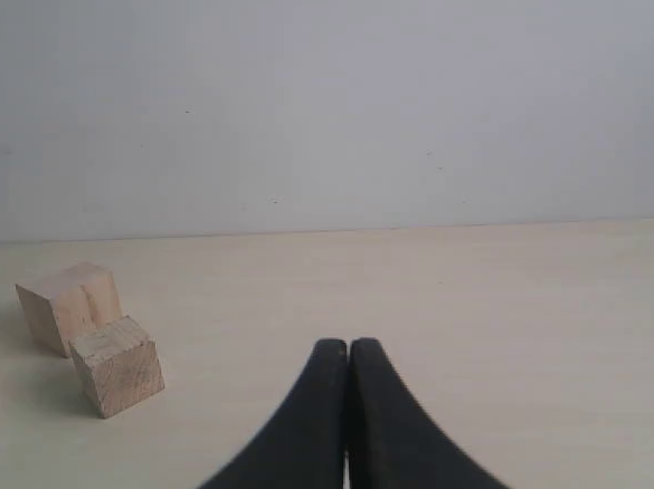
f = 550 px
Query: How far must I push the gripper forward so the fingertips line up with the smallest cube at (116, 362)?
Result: 253 mm.
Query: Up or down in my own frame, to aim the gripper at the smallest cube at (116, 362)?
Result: Down.
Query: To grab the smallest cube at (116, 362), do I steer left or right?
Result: Left.
